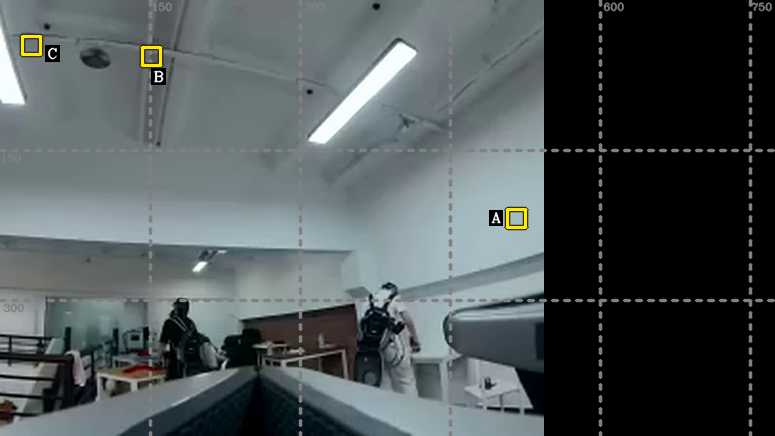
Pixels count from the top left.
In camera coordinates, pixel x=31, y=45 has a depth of 2.0 m.
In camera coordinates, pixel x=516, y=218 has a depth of 2.4 m.
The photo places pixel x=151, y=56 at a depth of 2.4 m.
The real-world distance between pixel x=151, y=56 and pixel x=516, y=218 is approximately 3.8 m.
